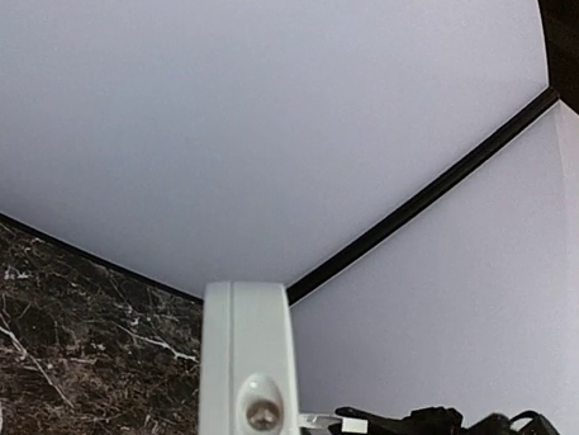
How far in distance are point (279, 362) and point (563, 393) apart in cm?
84.9

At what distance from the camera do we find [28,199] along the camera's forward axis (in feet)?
1.95

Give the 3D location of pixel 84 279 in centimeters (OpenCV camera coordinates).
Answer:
(-33.3, 10.2, 65.0)

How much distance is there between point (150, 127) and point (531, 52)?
2.551ft

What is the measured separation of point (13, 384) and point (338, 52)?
0.64 metres

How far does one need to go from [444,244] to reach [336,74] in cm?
47.8

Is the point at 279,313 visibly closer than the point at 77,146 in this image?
Yes

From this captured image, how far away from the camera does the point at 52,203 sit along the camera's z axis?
2.034ft

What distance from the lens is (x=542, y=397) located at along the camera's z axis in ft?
2.25

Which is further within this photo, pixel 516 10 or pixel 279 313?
pixel 516 10

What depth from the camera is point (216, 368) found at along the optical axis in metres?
0.07

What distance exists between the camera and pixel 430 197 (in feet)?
3.20

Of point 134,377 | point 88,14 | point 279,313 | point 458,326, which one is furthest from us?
point 458,326

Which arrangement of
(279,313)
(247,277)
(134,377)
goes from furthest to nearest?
(247,277) > (134,377) > (279,313)

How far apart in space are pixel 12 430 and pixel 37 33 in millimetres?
471

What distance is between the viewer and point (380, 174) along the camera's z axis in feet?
2.91

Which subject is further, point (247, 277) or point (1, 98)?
point (247, 277)

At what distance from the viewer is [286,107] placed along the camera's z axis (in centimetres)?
67.3

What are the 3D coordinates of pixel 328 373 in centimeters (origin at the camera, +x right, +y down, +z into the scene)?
(9.4, 35.5, 95.3)

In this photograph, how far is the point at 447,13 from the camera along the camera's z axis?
646 mm

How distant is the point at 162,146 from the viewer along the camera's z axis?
0.63 m

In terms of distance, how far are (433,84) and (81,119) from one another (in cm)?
60.4

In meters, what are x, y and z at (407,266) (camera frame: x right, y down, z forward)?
(0.268, 0.111, 0.960)
